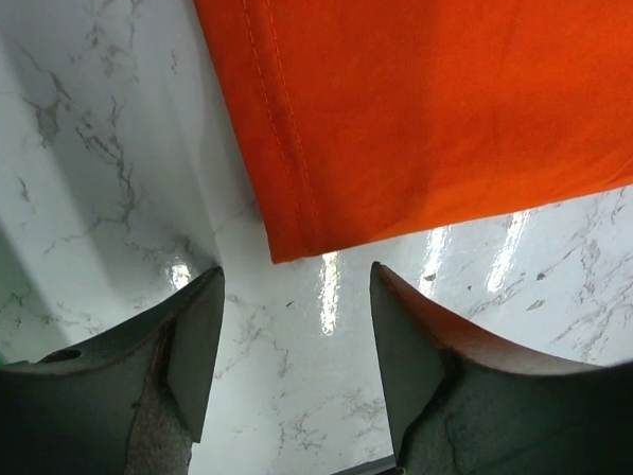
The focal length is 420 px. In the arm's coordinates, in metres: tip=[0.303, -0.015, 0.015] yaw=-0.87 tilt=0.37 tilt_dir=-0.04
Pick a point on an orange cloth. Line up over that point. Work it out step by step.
Orange cloth: at (405, 99)
Where the gripper would land: (289, 259)
Offset right in the picture ≈ 0.032 m
Offset up in the picture ≈ 0.062 m
Picture right, in the arm's axes = (cos(yaw), sin(yaw)) = (cos(-0.87), sin(-0.87)) = (0.645, -0.764)
Picture up, in the arm's axes = (-sin(yaw), cos(yaw)) = (0.764, 0.645)
Move = offset right * picture right + offset up * picture up = 0.032 * (0.645, -0.764) + 0.062 * (0.764, 0.645) = (0.068, 0.016) m
New position = tip + move = (0.303, -0.015) + (0.068, 0.016) = (0.371, 0.001) m
Distance to move = sqrt(0.068^2 + 0.016^2) = 0.070 m
Already lined up (within 0.02 m)? 0.070 >= 0.02, so no
